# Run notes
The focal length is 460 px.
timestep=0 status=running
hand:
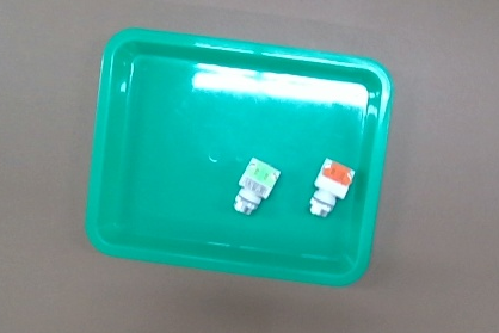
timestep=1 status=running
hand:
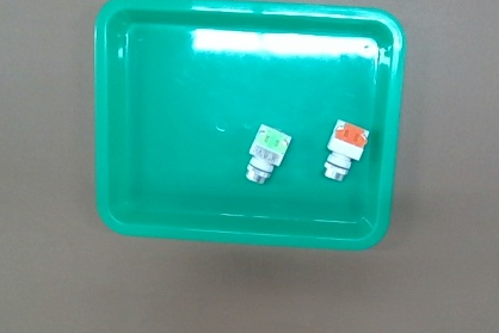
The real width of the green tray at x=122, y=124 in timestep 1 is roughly 13 inches.
